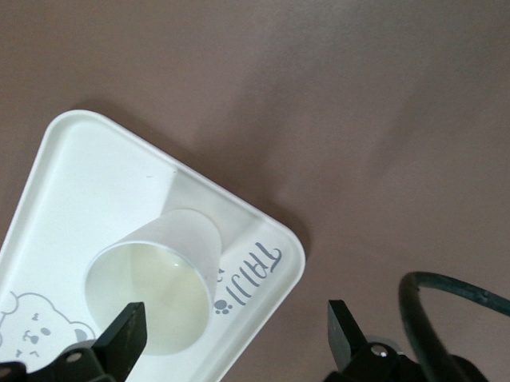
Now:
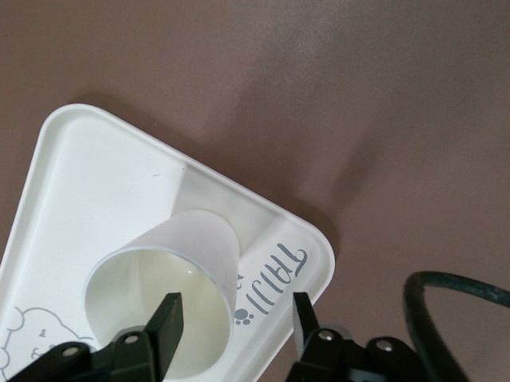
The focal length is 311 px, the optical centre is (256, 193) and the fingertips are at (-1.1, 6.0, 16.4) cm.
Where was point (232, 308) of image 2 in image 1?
[212, 299]
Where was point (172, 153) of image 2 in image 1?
[164, 157]
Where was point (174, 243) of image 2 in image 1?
[164, 239]
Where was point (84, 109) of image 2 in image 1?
[86, 115]
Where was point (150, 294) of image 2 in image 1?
[141, 283]
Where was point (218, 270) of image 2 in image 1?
[201, 265]
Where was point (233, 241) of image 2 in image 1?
[216, 239]
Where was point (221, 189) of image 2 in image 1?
[207, 191]
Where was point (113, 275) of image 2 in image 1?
[109, 265]
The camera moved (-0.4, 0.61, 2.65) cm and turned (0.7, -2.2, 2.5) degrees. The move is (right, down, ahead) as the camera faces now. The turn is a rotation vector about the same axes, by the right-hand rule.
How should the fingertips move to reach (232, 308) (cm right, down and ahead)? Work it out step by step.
In image 1: (212, 299)
Lens distortion: small
Corrected for the turn = (212, 299) rotated by (-0.7, 2.2, -2.5) degrees = (229, 304)
Parallax in y = 304 - 308 = -4 px, too small to triangulate
Estimated depth: about 15.4 cm
Right of the camera = (x - centre x) * depth / focal length = (232 - 256) * 15.4 / 311 = -1.2 cm
Down from the camera = (y - centre y) * depth / focal length = (308 - 193) * 15.4 / 311 = 5.7 cm
From the fingertips = (right, down, depth) - fingertips = (-1.2, 5.7, 15.4) - (-1.1, 6.0, 16.4) = (-0.1, -0.3, -1.0) cm
Would the fingertips close on that exact spot? yes
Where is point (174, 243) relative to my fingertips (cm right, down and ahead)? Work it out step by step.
In image 1: (164, 239)
Lens distortion: small
Corrected for the turn = (164, 239) rotated by (-0.7, 2.2, -2.5) degrees = (179, 246)
Parallax in x = 179 - 174 = 5 px, too small to triangulate
Estimated depth: about 15.0 cm
Right of the camera = (x - centre x) * depth / focal length = (174 - 256) * 15.0 / 311 = -4.0 cm
Down from the camera = (y - centre y) * depth / focal length = (243 - 193) * 15.0 / 311 = 2.4 cm
From the fingertips = (right, down, depth) - fingertips = (-4.0, 2.4, 15.0) - (-1.1, 6.0, 16.4) = (-2.9, -3.6, -1.4) cm
Would the fingertips close on that exact spot? no
